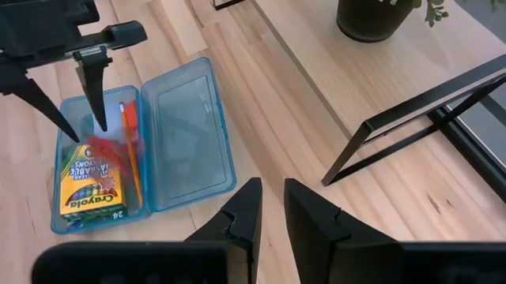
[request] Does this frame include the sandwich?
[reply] no
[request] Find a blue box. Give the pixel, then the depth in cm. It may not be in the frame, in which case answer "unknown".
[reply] 190,138, 40.6 cm
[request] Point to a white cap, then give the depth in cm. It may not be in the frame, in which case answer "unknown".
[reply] unknown
